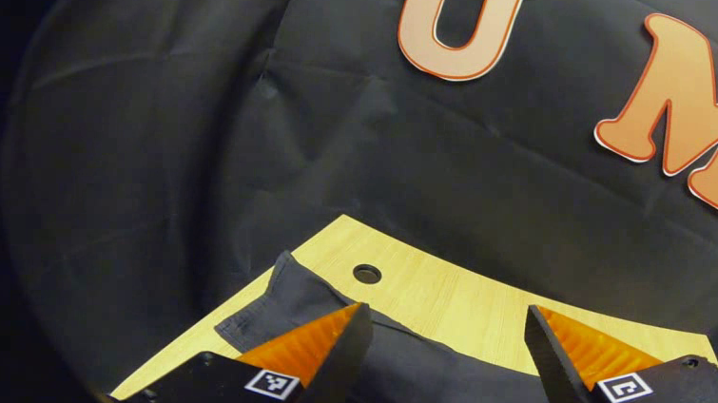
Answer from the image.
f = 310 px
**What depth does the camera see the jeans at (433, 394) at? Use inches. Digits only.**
13.6

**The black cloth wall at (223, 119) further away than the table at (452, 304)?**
yes

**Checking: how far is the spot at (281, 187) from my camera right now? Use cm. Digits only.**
86.1

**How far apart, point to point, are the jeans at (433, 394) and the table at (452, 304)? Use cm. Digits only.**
24.0

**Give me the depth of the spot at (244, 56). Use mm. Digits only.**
609

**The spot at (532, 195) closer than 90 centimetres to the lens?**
yes

